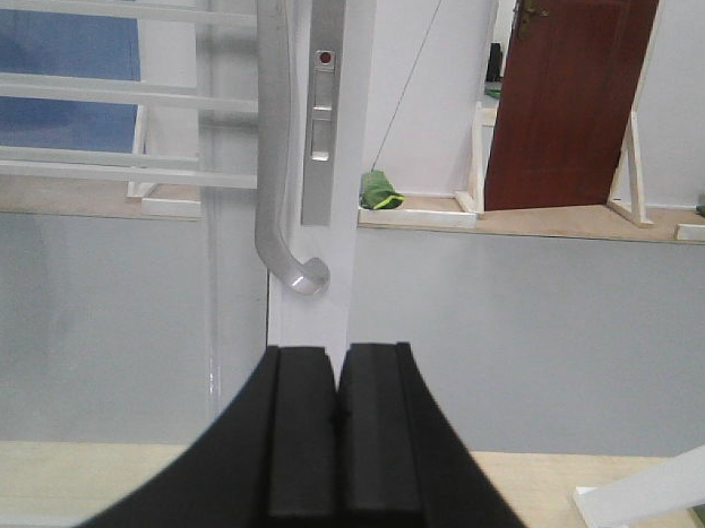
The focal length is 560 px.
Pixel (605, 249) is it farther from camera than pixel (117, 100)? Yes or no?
yes
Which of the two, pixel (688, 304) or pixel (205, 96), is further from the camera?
The more distant is pixel (688, 304).
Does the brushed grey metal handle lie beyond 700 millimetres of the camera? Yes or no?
no
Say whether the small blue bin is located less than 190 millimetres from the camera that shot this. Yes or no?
I don't see a small blue bin.
